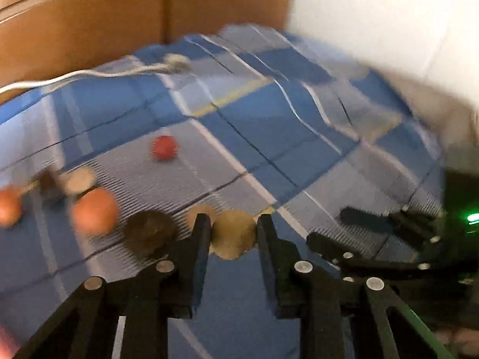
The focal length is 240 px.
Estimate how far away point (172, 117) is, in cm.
29.5
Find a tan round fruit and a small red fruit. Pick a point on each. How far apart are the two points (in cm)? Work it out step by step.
Tan round fruit: pixel (232, 234), depth ≈ 11.1 cm
Small red fruit: pixel (164, 148), depth ≈ 23.9 cm
Gap in the image plane ≈ 8.4 cm
Depth gap = 23.9 - 11.1 = 12.8 cm
Distance = sqrt(gap in the image plane^2 + depth gap^2) = sqrt(8.4^2 + 12.8^2) = 15.3 cm
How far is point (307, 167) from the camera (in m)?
0.270
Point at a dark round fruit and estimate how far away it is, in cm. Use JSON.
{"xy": [150, 232], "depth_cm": 17.4}
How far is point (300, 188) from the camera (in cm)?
24.8
